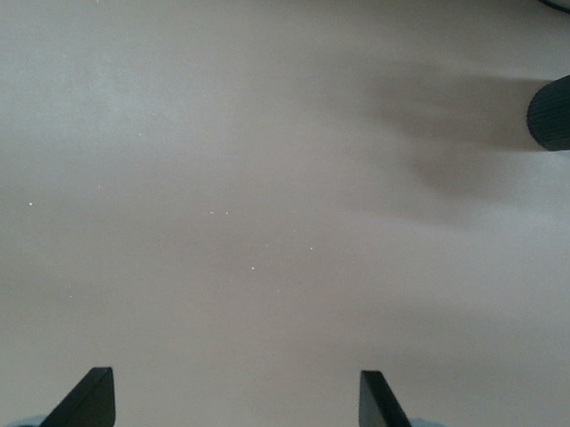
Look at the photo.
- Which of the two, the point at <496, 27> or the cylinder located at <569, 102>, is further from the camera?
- The point at <496, 27> is more distant.
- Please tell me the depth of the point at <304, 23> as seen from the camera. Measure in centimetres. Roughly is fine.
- Estimated at 58cm.
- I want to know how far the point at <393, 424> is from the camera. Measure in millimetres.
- The camera is 113mm from the point at <393, 424>.
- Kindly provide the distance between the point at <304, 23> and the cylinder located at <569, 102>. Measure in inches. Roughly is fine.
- Best guess: 13in.
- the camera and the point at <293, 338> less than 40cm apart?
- no
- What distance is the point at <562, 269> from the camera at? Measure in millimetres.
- About 604mm.
